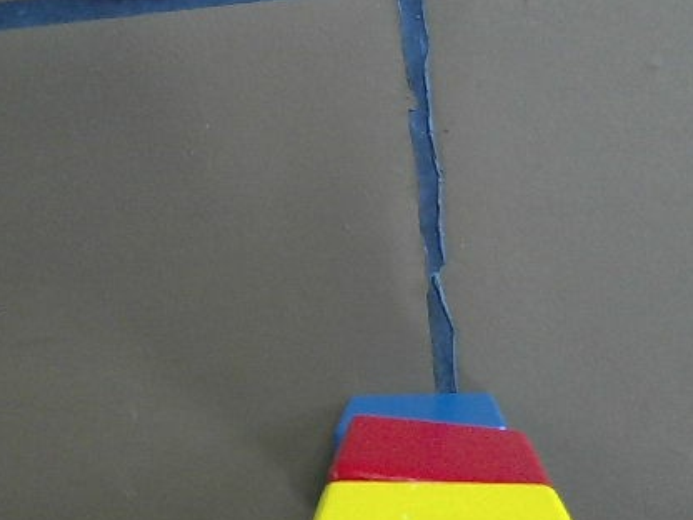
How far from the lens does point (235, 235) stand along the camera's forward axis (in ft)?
0.90

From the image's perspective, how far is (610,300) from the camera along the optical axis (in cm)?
26.3

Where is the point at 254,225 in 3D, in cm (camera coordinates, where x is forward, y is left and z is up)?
(27.2, 3.2, 1.2)

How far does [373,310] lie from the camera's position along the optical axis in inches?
10.62

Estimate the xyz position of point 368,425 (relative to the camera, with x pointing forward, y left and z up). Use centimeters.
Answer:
(20.8, -0.6, -4.4)

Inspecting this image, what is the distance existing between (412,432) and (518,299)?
8.2cm

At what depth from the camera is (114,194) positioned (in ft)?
0.90

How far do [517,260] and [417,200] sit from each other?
0.132 ft

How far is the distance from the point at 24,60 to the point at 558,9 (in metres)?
0.19

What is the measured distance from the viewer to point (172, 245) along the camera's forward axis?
10.81 inches

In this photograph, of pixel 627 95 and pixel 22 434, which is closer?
pixel 627 95

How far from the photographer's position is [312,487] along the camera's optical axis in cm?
27.4

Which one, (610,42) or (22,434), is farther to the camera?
(22,434)

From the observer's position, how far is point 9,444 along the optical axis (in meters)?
0.28

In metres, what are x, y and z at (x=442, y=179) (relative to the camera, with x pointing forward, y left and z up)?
(0.266, -0.033, 0.028)

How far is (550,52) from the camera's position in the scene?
0.26 meters

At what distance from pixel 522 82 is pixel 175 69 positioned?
12.0 centimetres

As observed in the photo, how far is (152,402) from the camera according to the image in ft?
0.91

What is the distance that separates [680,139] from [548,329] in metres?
0.08
